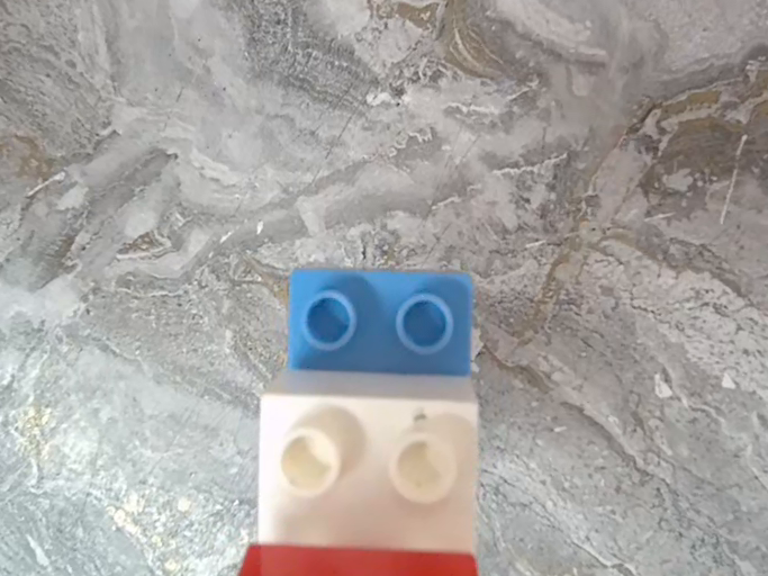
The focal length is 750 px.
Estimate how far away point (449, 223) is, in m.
0.244
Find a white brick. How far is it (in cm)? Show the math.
Position in the image: (367, 439)
Edges: (259, 455), (477, 465)
Apparent size = √((477 - 259)² + (465 - 455)²) = 218 px
Physical size ≈ 3.0 cm
Depth = focal length · physical size / apparent size = 750 · 3.0 / 218 = 10.3 cm
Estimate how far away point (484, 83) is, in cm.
24.2
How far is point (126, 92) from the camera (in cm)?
25.6
